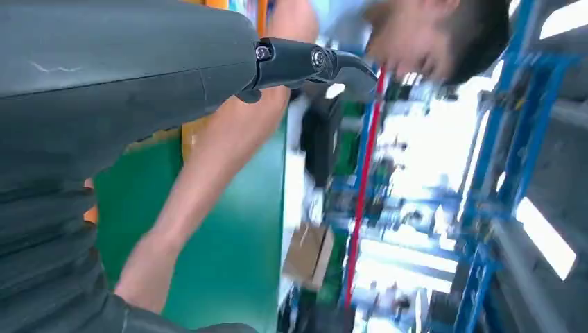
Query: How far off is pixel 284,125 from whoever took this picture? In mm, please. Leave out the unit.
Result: 845
